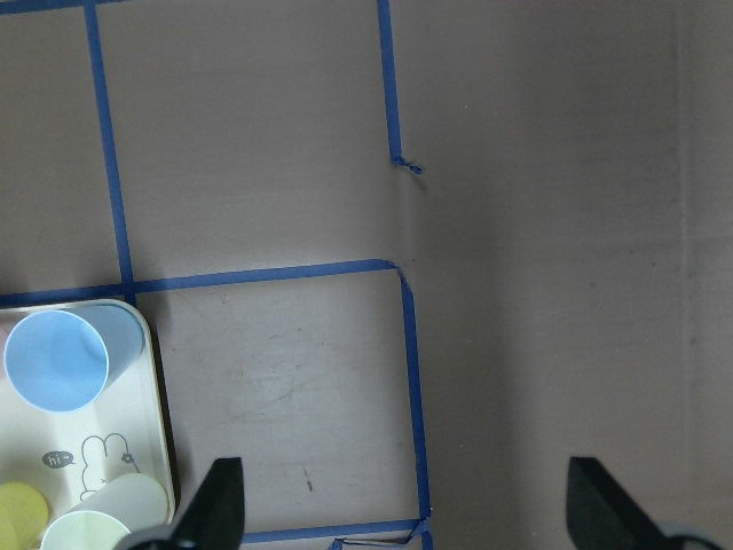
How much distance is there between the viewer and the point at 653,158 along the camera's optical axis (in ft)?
1.465

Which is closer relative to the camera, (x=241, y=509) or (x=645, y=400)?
(x=241, y=509)

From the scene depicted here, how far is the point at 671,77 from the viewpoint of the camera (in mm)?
439

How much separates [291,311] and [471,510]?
0.799 feet

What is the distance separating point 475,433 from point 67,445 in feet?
1.212

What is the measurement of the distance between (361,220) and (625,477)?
33.1 cm

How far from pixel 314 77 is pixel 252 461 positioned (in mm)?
339

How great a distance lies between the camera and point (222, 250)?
45.8cm

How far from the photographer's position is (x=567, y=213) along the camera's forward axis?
452mm

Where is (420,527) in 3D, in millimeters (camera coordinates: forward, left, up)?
(483, -47, -228)

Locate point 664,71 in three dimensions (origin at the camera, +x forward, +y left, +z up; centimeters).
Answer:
(43.8, -24.5, 17.0)

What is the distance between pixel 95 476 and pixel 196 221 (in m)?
0.252

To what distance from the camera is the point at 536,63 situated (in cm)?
43.8

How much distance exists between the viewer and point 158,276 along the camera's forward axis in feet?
1.514

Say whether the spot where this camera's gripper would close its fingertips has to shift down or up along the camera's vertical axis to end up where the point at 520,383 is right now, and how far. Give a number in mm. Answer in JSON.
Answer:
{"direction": "down", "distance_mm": 36}

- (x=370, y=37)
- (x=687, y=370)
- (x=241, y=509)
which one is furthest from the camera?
(x=687, y=370)

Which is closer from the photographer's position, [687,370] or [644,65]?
[644,65]

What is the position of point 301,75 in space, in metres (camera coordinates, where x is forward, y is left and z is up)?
(0.440, 0.056, 0.168)

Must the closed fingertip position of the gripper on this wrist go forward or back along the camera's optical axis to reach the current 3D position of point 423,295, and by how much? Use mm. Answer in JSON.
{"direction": "forward", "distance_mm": 300}

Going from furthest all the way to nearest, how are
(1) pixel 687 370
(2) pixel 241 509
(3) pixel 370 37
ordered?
(1) pixel 687 370
(3) pixel 370 37
(2) pixel 241 509

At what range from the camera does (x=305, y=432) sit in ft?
1.558

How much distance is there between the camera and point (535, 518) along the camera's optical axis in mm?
483

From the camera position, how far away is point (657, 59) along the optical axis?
0.437m

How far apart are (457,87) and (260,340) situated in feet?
0.895

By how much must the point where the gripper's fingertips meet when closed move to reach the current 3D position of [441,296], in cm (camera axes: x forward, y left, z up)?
(30.0, -5.0, 4.1)

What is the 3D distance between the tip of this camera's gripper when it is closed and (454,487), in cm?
35.2

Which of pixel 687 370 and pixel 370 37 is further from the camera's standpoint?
pixel 687 370
